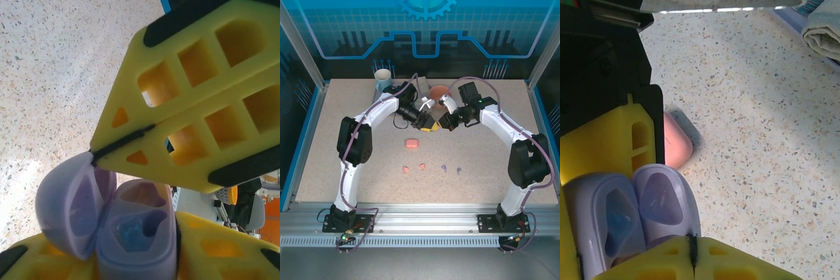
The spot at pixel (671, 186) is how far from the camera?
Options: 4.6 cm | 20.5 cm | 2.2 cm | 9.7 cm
9.7 cm
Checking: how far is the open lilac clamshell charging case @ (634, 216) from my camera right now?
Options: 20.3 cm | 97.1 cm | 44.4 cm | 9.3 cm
9.3 cm
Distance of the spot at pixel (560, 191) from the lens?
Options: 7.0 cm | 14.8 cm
7.0 cm
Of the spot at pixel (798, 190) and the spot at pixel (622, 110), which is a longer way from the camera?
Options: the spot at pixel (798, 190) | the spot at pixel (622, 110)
the spot at pixel (798, 190)
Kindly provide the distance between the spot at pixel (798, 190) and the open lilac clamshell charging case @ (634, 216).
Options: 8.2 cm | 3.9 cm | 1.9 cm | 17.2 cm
17.2 cm
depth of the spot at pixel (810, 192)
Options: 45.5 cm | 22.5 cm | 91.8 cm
22.5 cm
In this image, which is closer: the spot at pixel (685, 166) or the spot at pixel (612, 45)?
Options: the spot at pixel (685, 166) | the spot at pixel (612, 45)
the spot at pixel (612, 45)
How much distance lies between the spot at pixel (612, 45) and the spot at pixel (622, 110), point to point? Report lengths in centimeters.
2.1 cm
